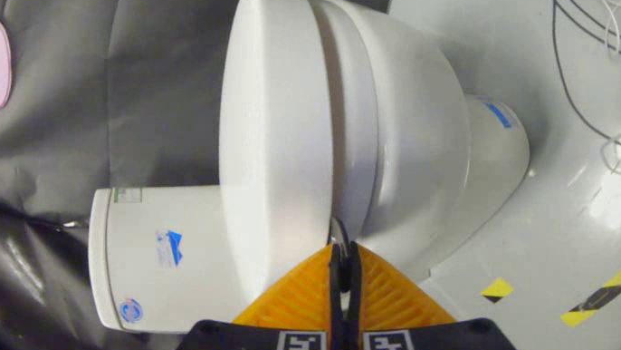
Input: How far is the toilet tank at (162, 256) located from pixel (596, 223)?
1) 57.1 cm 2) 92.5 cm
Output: 1
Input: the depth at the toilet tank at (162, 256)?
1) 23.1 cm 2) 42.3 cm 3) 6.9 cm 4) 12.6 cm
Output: 2
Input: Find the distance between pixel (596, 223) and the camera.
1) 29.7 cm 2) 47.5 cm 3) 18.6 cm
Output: 3
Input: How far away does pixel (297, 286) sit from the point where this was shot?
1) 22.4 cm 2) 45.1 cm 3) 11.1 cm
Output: 3
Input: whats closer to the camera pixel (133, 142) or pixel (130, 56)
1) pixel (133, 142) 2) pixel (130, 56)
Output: 2
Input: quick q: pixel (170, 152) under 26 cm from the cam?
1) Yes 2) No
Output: 2
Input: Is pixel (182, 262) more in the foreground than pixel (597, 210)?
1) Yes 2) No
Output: 2
